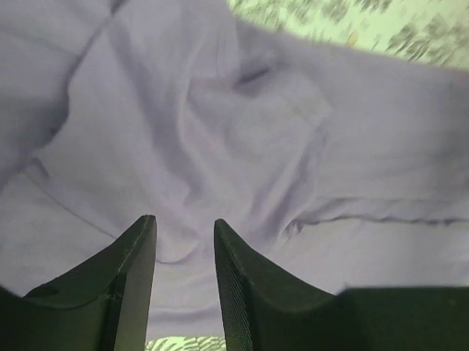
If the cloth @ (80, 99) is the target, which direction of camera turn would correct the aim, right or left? left
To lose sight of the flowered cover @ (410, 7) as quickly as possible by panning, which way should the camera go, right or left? left
